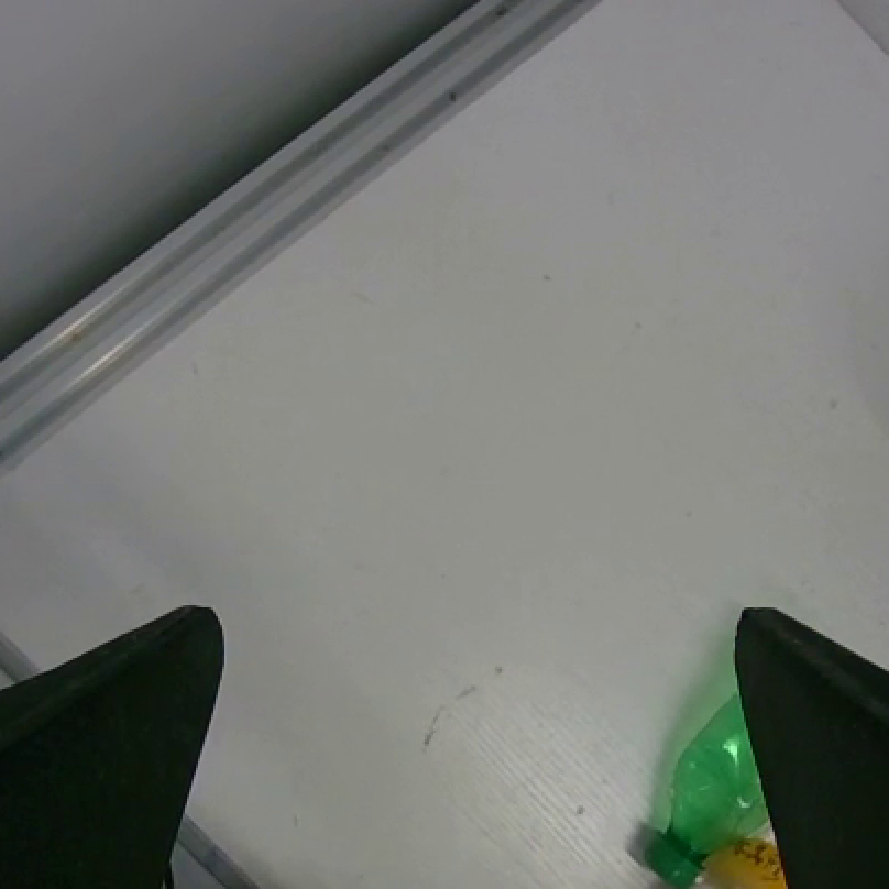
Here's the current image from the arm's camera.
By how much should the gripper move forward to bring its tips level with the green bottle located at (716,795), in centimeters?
approx. 10.2 cm
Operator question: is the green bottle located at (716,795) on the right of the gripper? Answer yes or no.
yes
